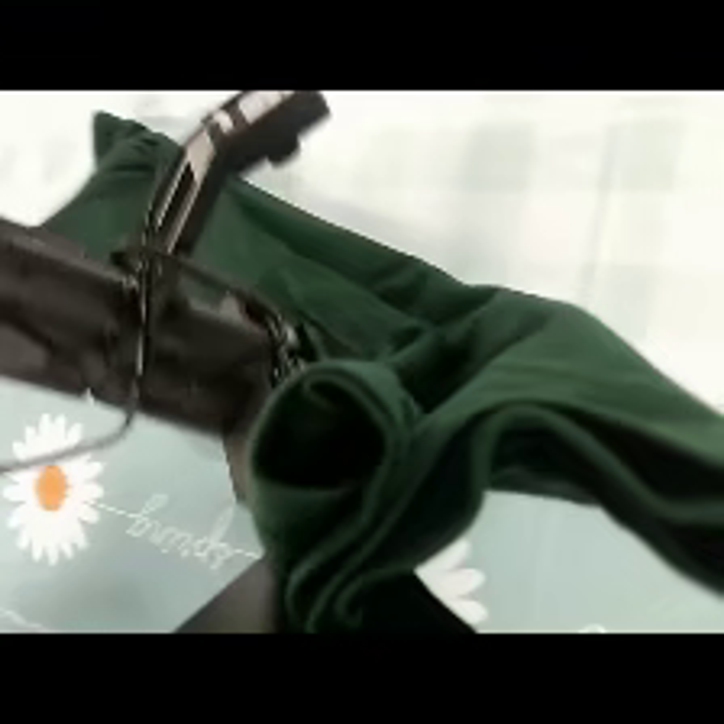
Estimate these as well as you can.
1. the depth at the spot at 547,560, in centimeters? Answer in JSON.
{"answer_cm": 41.4}
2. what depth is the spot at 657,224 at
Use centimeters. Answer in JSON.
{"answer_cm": 39.6}
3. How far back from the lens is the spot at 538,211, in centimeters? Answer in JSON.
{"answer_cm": 42.9}
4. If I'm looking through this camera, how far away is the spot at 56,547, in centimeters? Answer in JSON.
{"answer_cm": 61.6}
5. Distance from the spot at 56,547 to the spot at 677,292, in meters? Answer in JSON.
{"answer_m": 0.497}
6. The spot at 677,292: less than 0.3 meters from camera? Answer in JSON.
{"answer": false}
